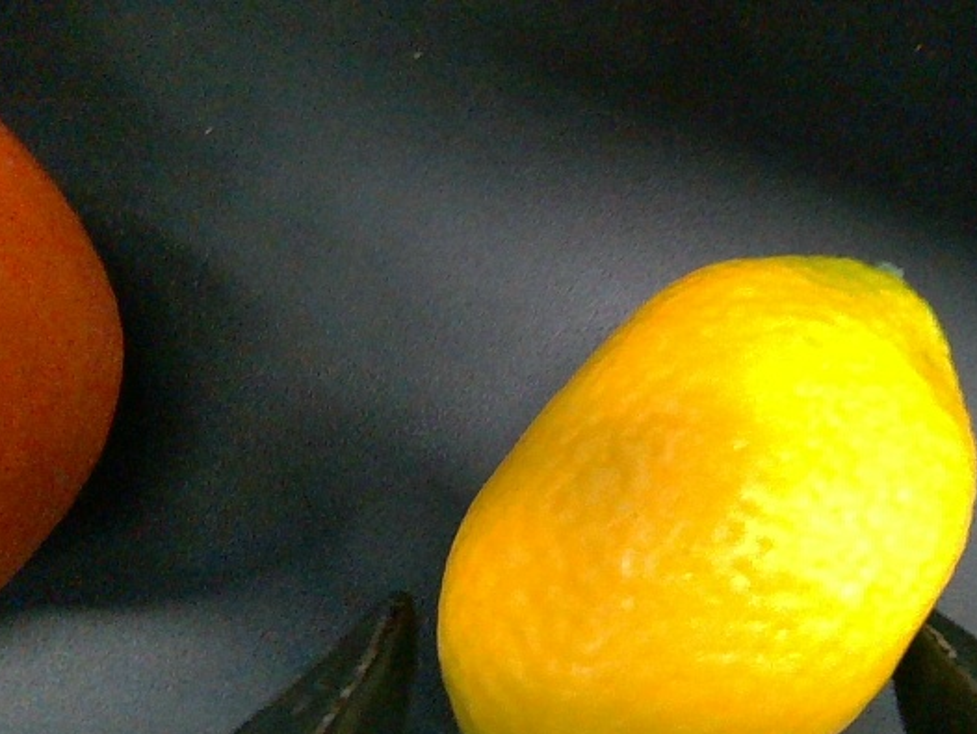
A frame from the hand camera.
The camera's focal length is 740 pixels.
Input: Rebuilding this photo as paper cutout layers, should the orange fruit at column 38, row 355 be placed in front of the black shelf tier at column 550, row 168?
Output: Yes.
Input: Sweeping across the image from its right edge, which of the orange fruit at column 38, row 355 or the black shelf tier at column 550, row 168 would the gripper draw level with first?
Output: The black shelf tier.
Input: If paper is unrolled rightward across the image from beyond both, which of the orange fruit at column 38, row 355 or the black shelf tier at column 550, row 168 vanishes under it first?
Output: The orange fruit.
